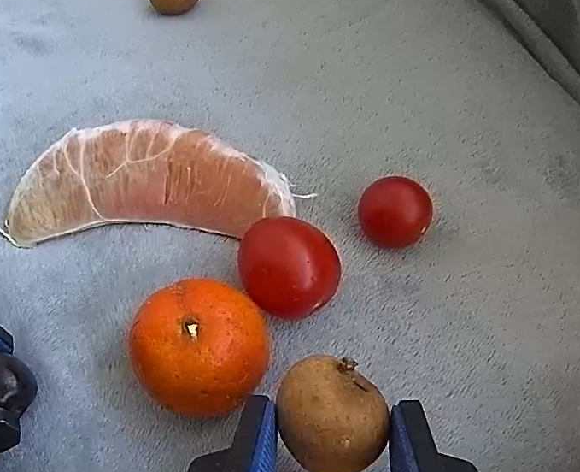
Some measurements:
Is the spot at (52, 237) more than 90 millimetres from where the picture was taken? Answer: Yes.
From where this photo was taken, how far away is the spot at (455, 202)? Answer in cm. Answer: 19.3 centimetres.
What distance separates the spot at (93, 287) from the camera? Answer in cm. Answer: 17.6 centimetres.
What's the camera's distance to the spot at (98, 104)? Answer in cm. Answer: 22.0 centimetres.
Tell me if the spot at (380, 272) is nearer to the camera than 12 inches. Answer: Yes.
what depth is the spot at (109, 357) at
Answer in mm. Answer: 162 millimetres.
